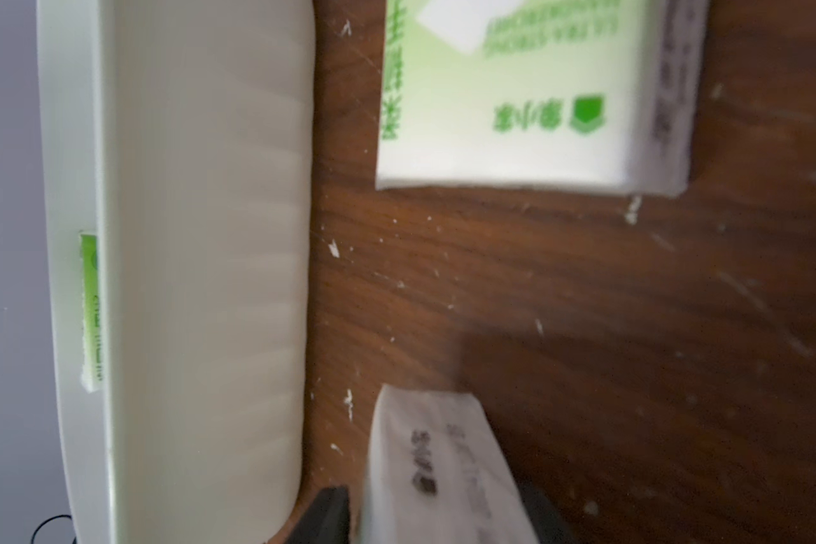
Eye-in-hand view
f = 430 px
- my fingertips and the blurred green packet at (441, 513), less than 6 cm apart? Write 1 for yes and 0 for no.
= 1
